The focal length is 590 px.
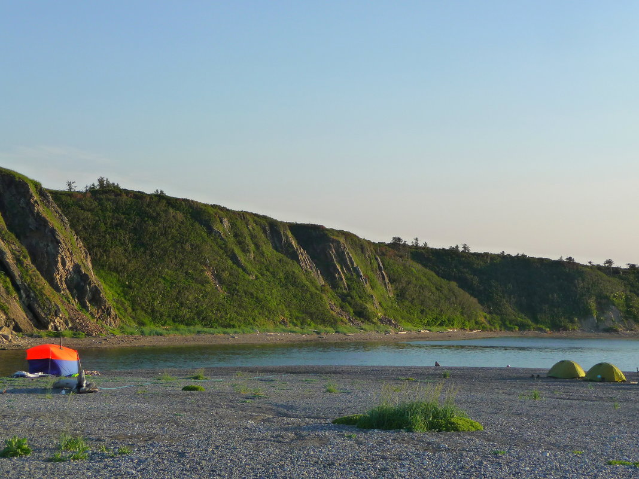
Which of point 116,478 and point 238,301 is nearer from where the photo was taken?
point 116,478

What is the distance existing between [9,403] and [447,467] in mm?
15044

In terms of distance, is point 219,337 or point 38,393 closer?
point 38,393

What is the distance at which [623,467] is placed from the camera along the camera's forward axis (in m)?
11.3

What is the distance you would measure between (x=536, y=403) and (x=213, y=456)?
52.7 feet

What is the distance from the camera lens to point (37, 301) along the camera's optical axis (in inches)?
2165

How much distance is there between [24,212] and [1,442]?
2235 inches

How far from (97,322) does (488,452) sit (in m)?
55.1

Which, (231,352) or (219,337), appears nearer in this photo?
(231,352)

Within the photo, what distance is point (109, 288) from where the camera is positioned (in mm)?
68812

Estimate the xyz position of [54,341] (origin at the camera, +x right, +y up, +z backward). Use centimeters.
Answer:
(-2266, -874, -5031)

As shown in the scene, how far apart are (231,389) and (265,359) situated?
24.5 metres

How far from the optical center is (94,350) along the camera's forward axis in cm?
4984

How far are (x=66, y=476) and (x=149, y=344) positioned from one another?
51.1 meters

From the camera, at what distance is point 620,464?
11594 mm

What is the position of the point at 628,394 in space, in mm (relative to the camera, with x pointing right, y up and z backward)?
(14749, -7425, -28125)

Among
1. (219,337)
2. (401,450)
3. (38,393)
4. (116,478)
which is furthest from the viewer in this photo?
(219,337)

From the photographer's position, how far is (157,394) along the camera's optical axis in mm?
23359

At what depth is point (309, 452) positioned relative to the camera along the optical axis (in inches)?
468

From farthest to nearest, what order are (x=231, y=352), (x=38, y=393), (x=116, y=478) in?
1. (x=231, y=352)
2. (x=38, y=393)
3. (x=116, y=478)

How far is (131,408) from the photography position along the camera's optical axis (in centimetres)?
1850

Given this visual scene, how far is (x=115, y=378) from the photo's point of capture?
106 feet

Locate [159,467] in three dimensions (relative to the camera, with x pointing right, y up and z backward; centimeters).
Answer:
(-283, -405, -1043)
